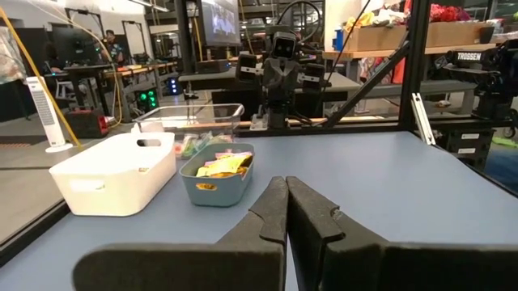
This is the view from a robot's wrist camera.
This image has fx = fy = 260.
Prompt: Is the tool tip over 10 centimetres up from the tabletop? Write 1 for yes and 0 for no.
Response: 1.

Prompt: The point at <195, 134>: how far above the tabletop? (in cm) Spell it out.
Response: Five centimetres.

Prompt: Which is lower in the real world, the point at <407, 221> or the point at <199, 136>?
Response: The point at <407, 221>.

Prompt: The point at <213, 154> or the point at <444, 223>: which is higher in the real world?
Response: The point at <213, 154>.

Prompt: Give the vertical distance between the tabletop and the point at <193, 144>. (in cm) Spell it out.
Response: Two centimetres.

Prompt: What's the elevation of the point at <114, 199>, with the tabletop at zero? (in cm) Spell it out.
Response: Three centimetres.

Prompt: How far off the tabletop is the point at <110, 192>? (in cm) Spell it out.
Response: Four centimetres.

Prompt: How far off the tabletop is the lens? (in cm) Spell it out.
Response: Twenty-four centimetres.

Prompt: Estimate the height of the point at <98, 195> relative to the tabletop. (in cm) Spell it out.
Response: Four centimetres.

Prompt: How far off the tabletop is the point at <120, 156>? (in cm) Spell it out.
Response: Four centimetres.

